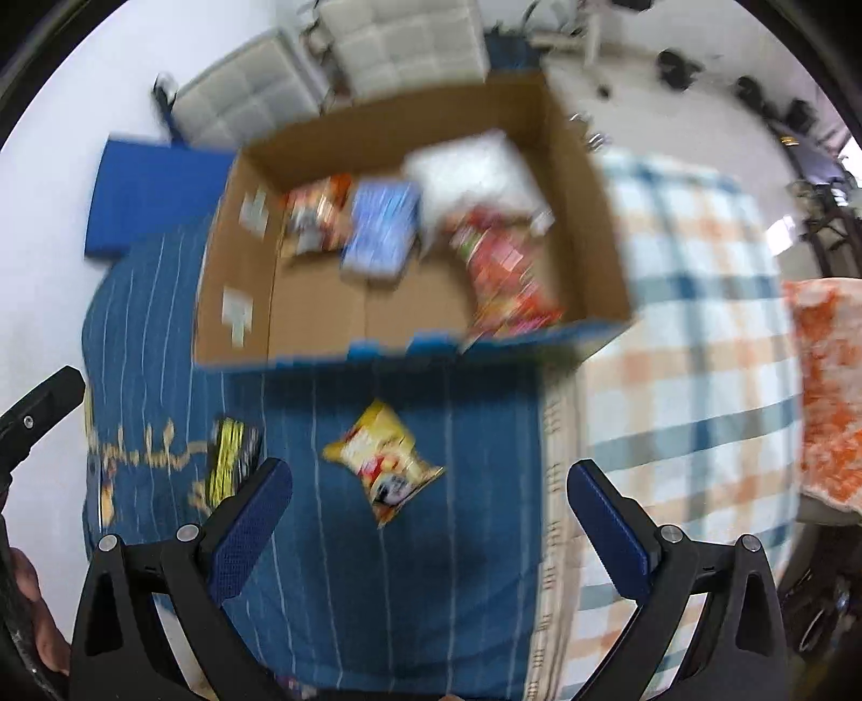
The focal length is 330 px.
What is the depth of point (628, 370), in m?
0.262
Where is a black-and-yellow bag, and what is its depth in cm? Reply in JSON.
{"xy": [232, 459], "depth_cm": 31.6}
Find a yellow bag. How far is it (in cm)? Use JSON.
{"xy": [383, 464], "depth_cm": 27.6}
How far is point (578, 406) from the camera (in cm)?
26.8
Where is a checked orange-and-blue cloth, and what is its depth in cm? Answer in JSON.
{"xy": [690, 335], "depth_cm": 24.9}
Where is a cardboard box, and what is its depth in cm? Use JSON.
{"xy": [324, 318], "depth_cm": 32.3}
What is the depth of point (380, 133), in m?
0.280
